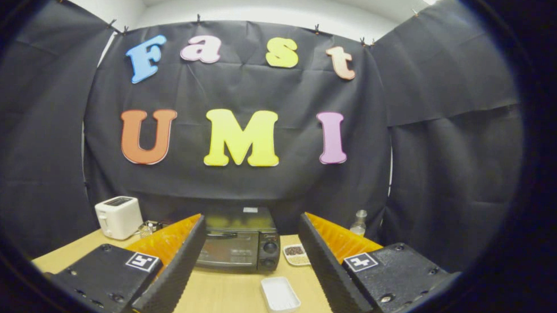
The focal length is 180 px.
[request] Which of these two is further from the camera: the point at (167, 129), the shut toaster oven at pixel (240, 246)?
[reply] Of the point at (167, 129) and the shut toaster oven at pixel (240, 246), the more remote from the camera is the point at (167, 129).
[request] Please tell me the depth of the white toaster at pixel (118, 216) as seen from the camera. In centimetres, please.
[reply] The z-distance from the camera to the white toaster at pixel (118, 216) is 43.0 centimetres.
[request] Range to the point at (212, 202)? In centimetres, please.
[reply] The depth of the point at (212, 202) is 76.0 centimetres.
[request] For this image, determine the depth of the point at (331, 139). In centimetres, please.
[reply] Seen from the camera, the point at (331, 139) lies at a depth of 89.8 centimetres.
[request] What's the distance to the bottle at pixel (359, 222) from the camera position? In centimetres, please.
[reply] Seen from the camera, the bottle at pixel (359, 222) lies at a depth of 58.4 centimetres.
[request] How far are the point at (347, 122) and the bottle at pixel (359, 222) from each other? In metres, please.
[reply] Straight-line distance, the point at (347, 122) to the bottle at pixel (359, 222): 0.603 metres.
